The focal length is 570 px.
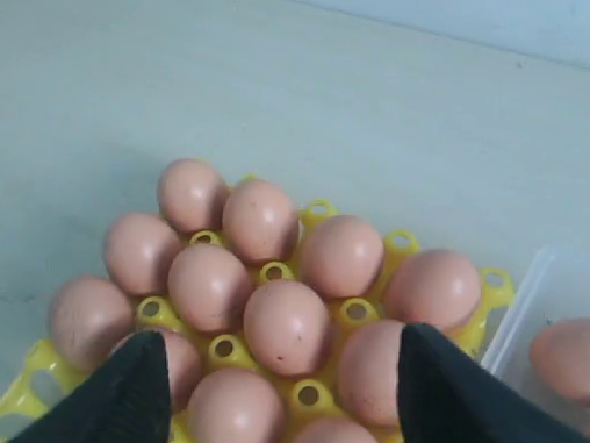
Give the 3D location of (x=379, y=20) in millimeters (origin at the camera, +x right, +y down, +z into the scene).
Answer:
(70, -166, 475)

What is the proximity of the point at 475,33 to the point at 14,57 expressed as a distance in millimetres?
413

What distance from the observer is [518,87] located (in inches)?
16.13

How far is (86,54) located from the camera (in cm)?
51.9

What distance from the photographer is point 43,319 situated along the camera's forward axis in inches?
14.38

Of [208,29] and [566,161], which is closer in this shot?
[566,161]

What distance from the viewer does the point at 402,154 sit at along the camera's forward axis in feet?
1.291

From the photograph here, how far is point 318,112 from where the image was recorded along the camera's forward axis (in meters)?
0.429

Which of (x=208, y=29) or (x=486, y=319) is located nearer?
(x=486, y=319)

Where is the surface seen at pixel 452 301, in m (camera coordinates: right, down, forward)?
(0.070, 0.036, 0.260)

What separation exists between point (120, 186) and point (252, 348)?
20.5 centimetres

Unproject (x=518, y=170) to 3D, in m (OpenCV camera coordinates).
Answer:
(0.142, -0.033, 0.370)

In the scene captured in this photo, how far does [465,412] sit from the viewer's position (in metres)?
0.084

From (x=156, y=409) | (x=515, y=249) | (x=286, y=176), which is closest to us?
(x=156, y=409)

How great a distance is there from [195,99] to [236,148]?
6.9 centimetres

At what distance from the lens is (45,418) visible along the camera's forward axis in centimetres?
8.3

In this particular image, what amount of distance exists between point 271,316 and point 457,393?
17.9cm

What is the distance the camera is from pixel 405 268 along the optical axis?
10.83 inches

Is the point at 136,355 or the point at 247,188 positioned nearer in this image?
the point at 136,355

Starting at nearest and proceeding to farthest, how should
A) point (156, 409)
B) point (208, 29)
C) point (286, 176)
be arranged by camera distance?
point (156, 409)
point (286, 176)
point (208, 29)

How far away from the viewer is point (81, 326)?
0.915ft

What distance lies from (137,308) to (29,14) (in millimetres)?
415

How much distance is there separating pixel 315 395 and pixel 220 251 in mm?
83
